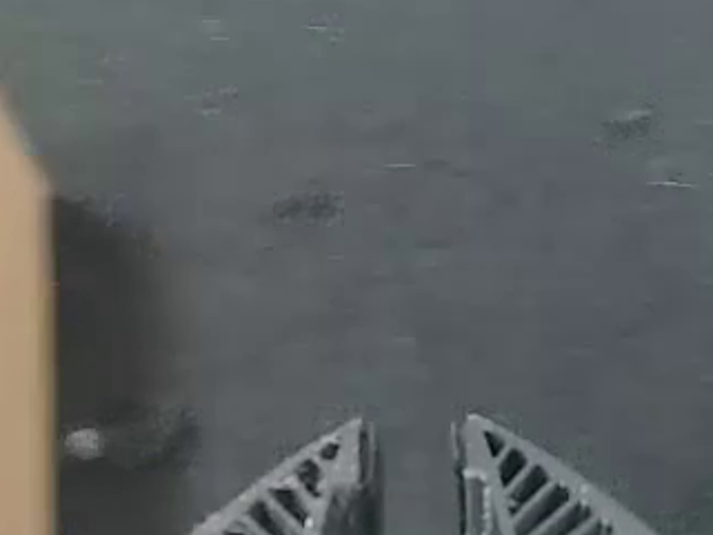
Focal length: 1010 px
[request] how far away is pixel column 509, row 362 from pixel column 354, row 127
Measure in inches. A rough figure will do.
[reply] The distance is about 3 inches.
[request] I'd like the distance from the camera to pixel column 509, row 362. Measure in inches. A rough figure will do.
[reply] Roughly 9 inches.
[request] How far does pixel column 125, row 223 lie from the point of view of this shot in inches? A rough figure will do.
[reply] 11 inches or so.
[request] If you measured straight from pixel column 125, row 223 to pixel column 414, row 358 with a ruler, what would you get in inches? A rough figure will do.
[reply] Approximately 3 inches.
